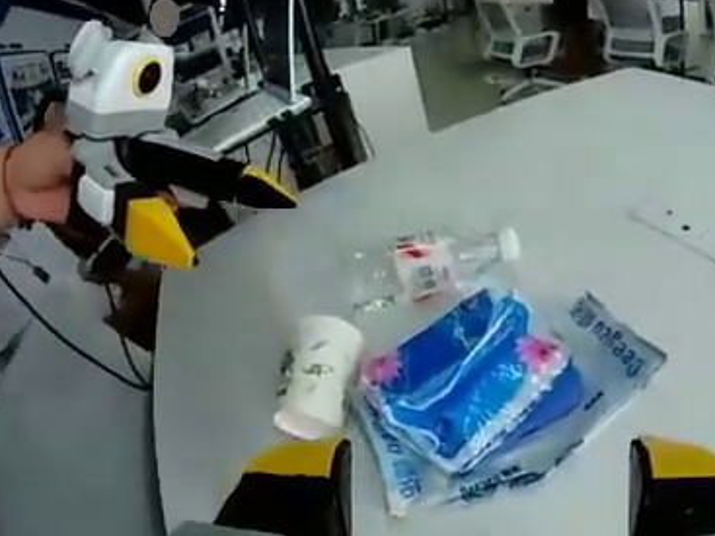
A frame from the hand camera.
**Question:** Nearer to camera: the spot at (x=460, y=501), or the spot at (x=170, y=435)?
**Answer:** the spot at (x=460, y=501)

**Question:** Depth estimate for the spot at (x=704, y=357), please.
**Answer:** 223 mm

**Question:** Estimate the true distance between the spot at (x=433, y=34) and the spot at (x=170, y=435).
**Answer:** 5517 mm

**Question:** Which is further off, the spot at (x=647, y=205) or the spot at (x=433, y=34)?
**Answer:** the spot at (x=433, y=34)

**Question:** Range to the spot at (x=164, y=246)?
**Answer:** 194 mm

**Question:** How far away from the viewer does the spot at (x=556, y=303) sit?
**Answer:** 328 mm

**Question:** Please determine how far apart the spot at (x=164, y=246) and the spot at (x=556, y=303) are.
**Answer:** 306 mm

